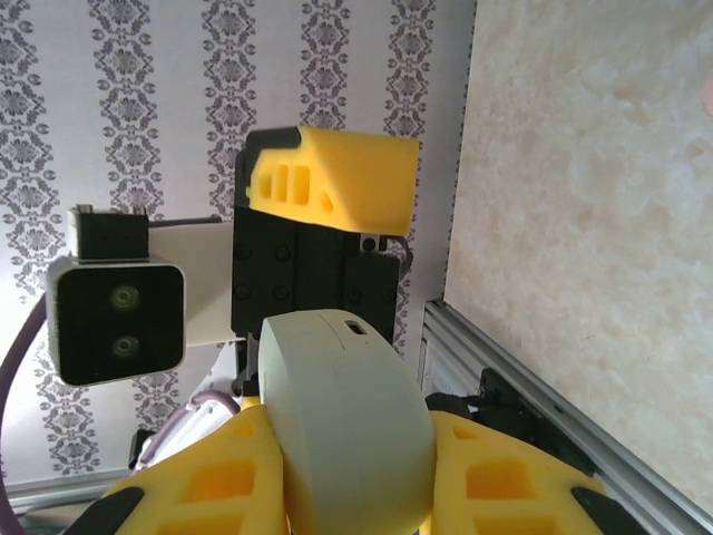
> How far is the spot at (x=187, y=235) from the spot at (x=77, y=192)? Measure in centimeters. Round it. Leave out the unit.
55
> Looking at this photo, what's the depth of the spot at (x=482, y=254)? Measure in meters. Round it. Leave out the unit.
0.62
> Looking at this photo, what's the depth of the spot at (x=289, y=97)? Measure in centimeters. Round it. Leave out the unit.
65
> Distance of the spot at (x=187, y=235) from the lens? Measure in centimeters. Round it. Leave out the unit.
18
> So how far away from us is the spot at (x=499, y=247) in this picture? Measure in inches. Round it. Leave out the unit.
23
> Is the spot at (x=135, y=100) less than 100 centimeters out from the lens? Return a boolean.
true
